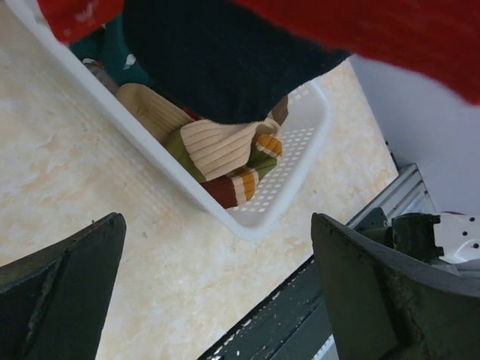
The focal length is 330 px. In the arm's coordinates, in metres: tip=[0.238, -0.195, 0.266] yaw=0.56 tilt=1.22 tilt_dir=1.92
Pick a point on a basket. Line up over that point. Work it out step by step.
Basket: at (250, 219)
Where the gripper would land: (102, 254)
Offset right in the picture ≈ 0.143 m
Offset up in the picture ≈ 0.040 m
Picture right, in the arm's axes = (cos(yaw), sin(yaw)) = (cos(0.56), sin(0.56)) = (0.847, 0.531)
Picture up, in the arm's axes = (-sin(yaw), cos(yaw)) = (-0.531, 0.847)
Move = offset right × picture right + offset up × picture up = 0.143 × (0.847, 0.531) + 0.040 × (-0.531, 0.847) = (0.100, 0.110) m
Goal = tip + move = (0.238, -0.195) + (0.100, 0.110) = (0.338, -0.085) m
Length of the move = √(0.100² + 0.110²) = 0.149 m
Already lined up (within 0.02 m)? 0.149 ≥ 0.02, so no
